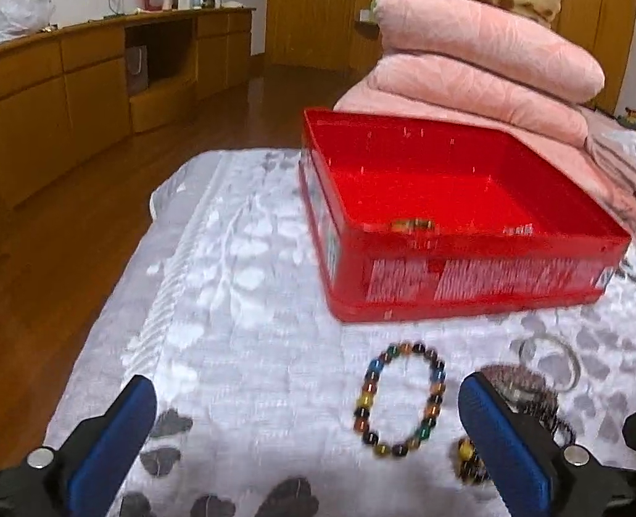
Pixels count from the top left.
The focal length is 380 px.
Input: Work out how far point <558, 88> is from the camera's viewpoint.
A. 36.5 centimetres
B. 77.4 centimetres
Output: B.
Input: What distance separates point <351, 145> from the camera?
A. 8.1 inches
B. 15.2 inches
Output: B.
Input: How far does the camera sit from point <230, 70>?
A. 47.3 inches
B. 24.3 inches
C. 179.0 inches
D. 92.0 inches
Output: D.
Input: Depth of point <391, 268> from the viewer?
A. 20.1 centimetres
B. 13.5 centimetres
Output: A.
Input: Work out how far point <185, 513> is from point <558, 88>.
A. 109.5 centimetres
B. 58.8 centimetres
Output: A.
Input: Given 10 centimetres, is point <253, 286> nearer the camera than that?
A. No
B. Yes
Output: A.
